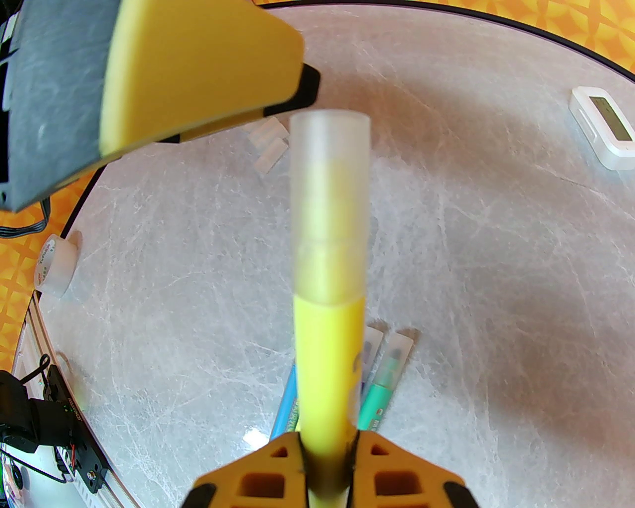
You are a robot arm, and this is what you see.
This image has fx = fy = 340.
Camera distance of the yellow pen near (x=329, y=362), in cm? Just the number.
6.4
What's the distance to the tape roll near (x=58, y=265) from the camera position, in cm? Just the number.
36.5
How far back is the spot at (x=242, y=222) relative to the spot at (x=409, y=275), as seen by the camera, in cm? Just the number.
6.7
Looking at this photo, what's the depth of the spot at (x=256, y=282), in cm? Just the number.
27.0
How far is the tape roll near (x=58, y=265) located from the yellow pen near (x=329, y=362), in cm? Just the number.
49.1
